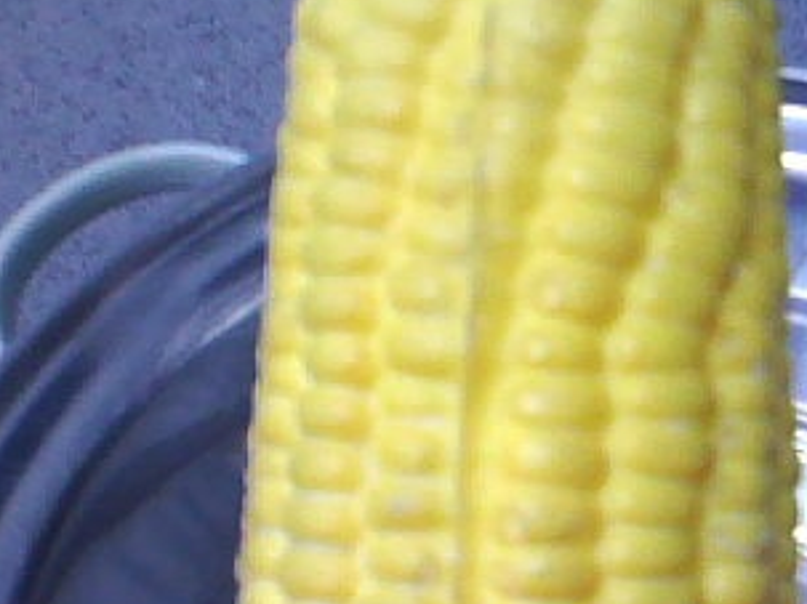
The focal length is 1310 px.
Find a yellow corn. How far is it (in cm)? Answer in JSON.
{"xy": [520, 573], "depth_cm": 8.6}
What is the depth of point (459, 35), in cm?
8.9
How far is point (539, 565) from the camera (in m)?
0.086
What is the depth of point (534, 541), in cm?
8.6
